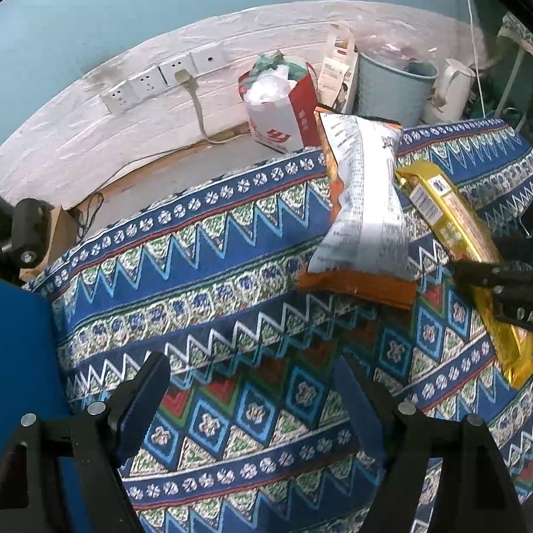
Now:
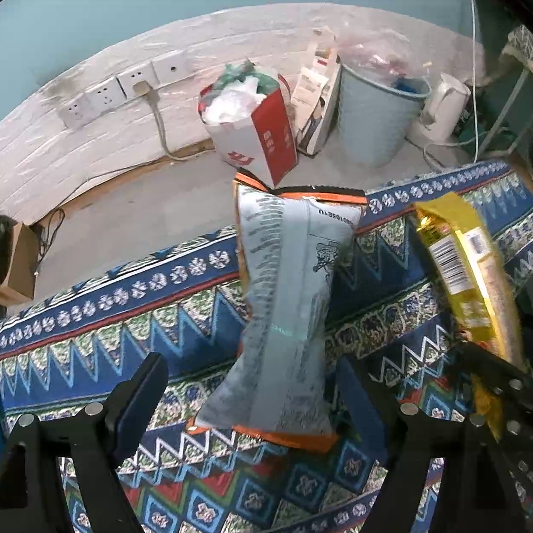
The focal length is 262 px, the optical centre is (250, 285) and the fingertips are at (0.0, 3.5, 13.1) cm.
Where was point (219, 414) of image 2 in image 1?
[333, 254]
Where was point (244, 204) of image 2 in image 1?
[327, 120]
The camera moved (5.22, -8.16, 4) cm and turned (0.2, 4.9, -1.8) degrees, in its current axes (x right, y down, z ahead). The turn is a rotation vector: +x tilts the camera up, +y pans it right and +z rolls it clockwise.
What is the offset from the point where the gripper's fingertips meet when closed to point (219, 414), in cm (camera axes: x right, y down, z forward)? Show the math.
Match in image 1: (333, 254)
Lens distortion: too large to triangulate
Depth ≈ 11.5 cm
Right of the camera ≈ -1.5 cm
Down from the camera ≈ 6.2 cm
From the fingertips = (right, down, depth) - fingertips = (-1.5, 6.2, 11.5) - (0.0, 3.5, 13.1) = (-1.5, 2.7, -1.6) cm
Would the fingertips close on that exact spot? no
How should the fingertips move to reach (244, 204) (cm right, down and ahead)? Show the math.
Match in image 1: (327, 120)
Lens distortion: too large to triangulate
Depth ≈ 13.2 cm
Right of the camera = (x - centre x) · depth / focal length = (244 - 250) · 13.2 / 262 = -0.3 cm
Down from the camera = (y - centre y) · depth / focal length = (204 - 285) · 13.2 / 262 = -4.1 cm
From the fingertips = (right, down, depth) - fingertips = (-0.3, -4.1, 13.2) - (0.0, 3.5, 13.1) = (-0.3, -7.6, 0.1) cm
Would the fingertips close on that exact spot? no
